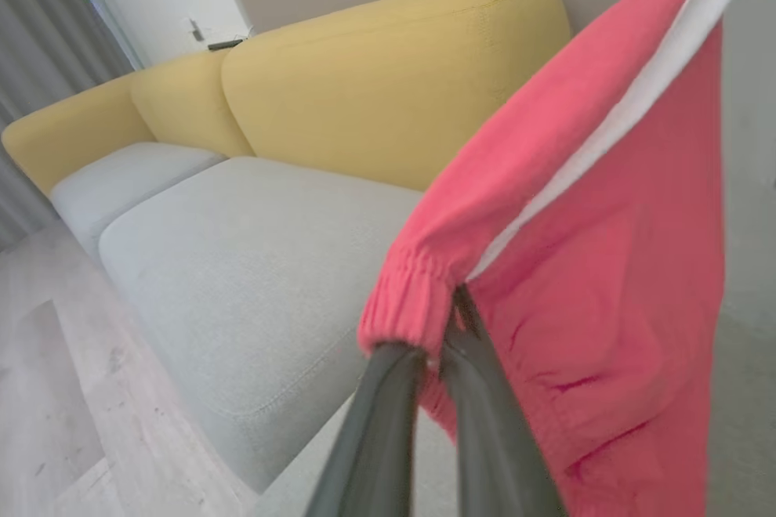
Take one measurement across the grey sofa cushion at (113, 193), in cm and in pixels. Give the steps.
Actual size ≈ 55.5 cm
Opposite edges: (69, 229), (173, 145)
Size in the image = √((173 - 69)² + (229 - 145)²) = 134 px
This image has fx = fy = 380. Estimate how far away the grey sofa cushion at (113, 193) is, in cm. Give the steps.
Distance = focal length · actual size / size in the image = 380 · 55.5 / 134 = 157.4 cm
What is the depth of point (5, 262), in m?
2.170
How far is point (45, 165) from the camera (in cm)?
191.7
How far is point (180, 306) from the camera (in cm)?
67.1
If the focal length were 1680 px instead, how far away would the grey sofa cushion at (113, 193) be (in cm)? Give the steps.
Distance = focal length · actual size / size in the image = 1680 · 55.5 / 134 = 695.8 cm
